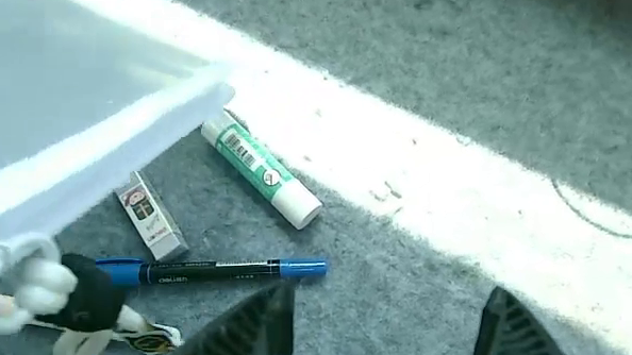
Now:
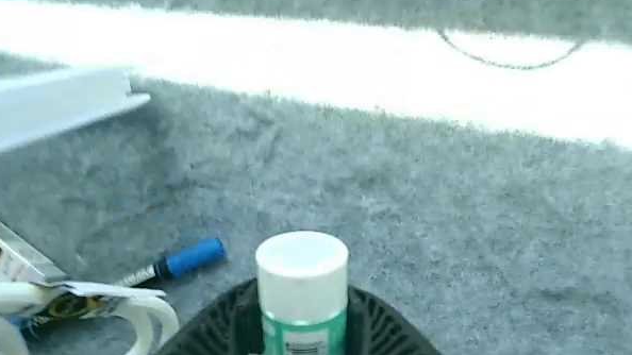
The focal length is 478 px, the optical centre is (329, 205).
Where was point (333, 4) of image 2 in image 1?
[476, 127]
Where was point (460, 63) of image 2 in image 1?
[561, 209]
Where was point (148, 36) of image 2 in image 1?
[325, 95]
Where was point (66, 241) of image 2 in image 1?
[200, 224]
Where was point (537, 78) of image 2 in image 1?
[618, 244]
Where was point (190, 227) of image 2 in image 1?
[304, 252]
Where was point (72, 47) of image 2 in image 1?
[264, 79]
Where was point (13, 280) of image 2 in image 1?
[152, 237]
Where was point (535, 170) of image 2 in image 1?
[596, 315]
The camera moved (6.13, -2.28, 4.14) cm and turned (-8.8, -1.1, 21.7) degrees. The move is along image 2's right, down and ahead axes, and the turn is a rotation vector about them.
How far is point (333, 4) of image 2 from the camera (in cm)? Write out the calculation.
In image 1: (476, 127)
Lens distortion: small
With the camera's turn undone = (476, 127) rotated by (8.8, 1.1, -21.7) degrees = (437, -4)
Parallax in x = 437 - 333 = 104 px
Pixels from centre = 437 - 329 = 108 px
Depth = (focal length * move right - pixels from centre * move ahead) / parallax = (478 * 6.13 - 108 * 4.14) / 104 = (2930.14 - 447.12) / 104 = 2483.02 / 104 = 23.9 cm
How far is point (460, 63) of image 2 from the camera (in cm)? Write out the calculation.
In image 1: (561, 209)
Lens distortion: small
With the camera's turn undone = (561, 209) rotated by (8.8, 1.1, -21.7) degrees = (549, 45)
Parallax in x = 549 - 460 = 89 px
Pixels from centre = 549 - 329 = 220 px
Depth = (focal length * move right - pixels from centre * move ahead) / parallax = (478 * 6.13 - 220 * 4.14) / 89 = (2930.14 - 910.8) / 89 = 2019.34 / 89 = 22.7 cm
